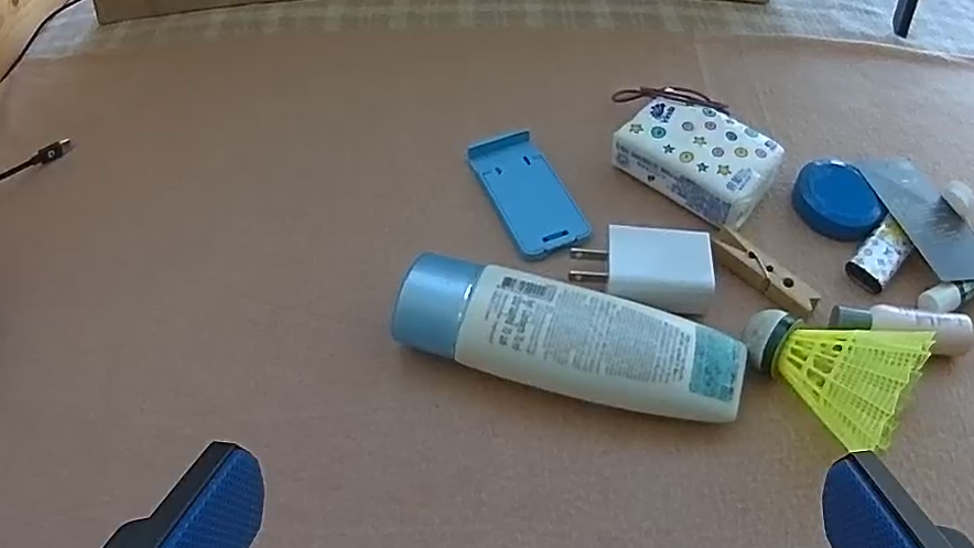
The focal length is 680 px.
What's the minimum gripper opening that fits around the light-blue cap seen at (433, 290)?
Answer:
~0.028 metres.
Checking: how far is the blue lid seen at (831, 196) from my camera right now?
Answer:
~0.334 metres.
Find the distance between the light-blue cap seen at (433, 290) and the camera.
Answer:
~0.271 metres.
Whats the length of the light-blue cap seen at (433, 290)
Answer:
~0.040 metres.
